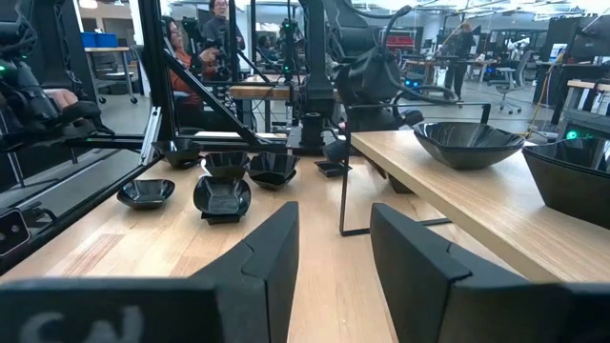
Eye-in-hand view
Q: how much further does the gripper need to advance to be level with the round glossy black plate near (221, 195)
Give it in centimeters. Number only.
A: 37.6
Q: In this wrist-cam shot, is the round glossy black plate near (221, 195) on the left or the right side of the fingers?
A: left
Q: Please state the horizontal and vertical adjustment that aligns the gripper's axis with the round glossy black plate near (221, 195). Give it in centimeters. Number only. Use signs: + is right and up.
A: [-15.2, -16.7]
